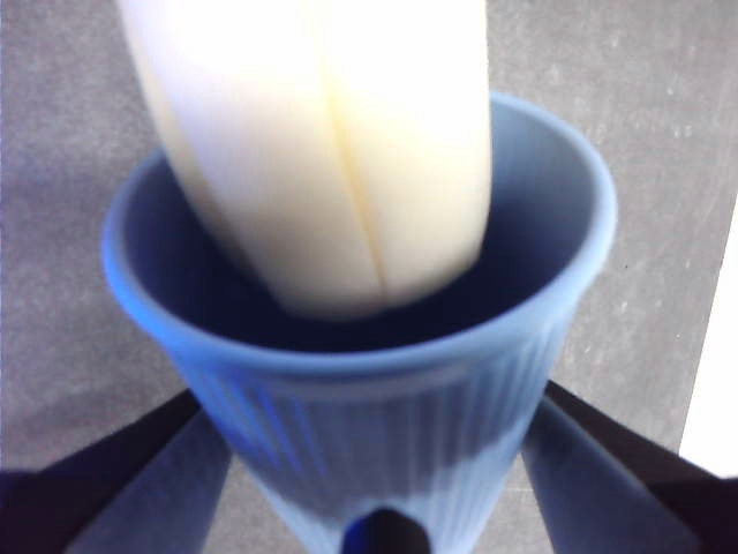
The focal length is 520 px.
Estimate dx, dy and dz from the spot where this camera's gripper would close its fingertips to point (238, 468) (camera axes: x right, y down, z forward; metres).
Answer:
(-0.057, 0.052, 0.079)

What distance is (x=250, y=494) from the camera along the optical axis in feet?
0.722

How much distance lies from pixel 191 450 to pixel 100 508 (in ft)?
0.084

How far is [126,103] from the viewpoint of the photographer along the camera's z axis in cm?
15.0

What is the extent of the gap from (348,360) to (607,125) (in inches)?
13.80

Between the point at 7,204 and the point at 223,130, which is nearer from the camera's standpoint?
the point at 223,130

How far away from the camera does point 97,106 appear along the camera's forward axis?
0.476ft

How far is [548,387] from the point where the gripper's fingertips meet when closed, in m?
0.042

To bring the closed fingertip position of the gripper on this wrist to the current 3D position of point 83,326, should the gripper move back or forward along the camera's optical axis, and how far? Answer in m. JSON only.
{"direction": "forward", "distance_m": 0.024}

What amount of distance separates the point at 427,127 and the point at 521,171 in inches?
1.34

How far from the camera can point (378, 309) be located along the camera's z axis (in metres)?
0.095

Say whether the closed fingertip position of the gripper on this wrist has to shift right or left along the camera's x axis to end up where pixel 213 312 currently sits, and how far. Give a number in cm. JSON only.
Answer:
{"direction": "left", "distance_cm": 3.2}

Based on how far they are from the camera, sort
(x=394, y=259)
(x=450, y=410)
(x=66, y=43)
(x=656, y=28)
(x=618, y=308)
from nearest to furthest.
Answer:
(x=450, y=410)
(x=394, y=259)
(x=66, y=43)
(x=656, y=28)
(x=618, y=308)

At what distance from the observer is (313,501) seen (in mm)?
87

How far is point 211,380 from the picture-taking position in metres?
0.066

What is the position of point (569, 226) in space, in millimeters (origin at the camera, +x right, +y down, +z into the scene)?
(33, -8, 89)

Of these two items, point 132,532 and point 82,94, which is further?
point 82,94

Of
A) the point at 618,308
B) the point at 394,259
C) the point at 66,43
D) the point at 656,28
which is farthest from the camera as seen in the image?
the point at 618,308

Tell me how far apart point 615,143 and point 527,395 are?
1.116ft

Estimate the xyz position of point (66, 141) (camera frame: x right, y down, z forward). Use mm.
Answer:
(-85, -36, 142)

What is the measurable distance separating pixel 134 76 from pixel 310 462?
128mm

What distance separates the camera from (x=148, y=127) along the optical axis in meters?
0.156

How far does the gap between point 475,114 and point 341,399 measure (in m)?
0.049

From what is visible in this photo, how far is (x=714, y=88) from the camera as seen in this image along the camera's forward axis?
1.562 feet

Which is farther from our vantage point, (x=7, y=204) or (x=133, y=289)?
(x=7, y=204)

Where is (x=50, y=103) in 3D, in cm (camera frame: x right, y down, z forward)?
(-8.6, -4.5, 13.7)

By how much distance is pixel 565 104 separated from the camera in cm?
31.1
